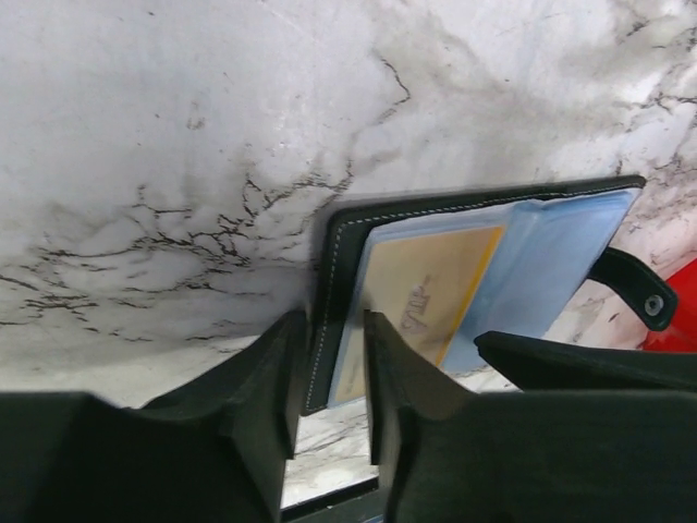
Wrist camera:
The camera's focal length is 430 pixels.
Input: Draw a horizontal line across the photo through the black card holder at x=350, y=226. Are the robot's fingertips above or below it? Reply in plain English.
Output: In the photo, the robot's fingertips are below the black card holder at x=350, y=226.
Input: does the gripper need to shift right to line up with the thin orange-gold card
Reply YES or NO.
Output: YES
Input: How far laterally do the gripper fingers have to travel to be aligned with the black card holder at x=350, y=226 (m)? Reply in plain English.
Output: My estimate is 0.006 metres to the right.
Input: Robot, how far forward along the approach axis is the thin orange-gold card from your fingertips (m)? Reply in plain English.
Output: About 0.014 metres along the axis.
